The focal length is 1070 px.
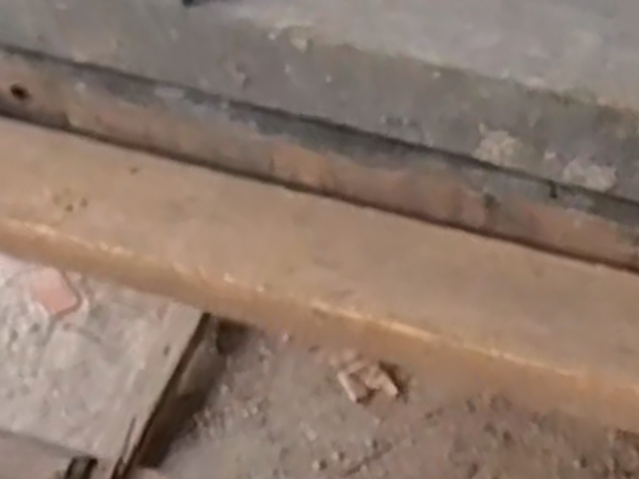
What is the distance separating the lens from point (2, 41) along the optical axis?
85.6 cm

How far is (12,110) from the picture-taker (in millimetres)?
913

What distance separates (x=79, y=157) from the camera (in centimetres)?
83.6

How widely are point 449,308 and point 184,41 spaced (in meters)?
0.274

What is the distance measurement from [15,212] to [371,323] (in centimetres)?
27.7

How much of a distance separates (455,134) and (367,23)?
0.319 ft

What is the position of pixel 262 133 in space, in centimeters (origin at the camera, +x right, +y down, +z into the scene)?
(-4.2, -7.9, 79.0)

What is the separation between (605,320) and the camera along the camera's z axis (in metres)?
0.701

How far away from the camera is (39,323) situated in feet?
5.816

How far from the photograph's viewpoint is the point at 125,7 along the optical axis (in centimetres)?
78.4

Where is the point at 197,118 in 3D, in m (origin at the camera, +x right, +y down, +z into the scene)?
(-0.092, -0.092, 0.813)

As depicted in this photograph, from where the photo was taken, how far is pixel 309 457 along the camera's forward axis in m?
1.554

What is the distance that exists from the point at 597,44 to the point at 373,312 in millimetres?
233

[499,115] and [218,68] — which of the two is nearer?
[499,115]

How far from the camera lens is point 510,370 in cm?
69.3

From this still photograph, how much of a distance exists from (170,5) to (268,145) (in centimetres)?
12.3

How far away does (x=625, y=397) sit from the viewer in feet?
2.187

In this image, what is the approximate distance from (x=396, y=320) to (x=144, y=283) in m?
0.184

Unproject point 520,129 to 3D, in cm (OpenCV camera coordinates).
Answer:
(13.4, -7.3, 70.7)

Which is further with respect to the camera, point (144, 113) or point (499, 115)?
point (144, 113)

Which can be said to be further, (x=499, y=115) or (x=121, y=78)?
(x=121, y=78)
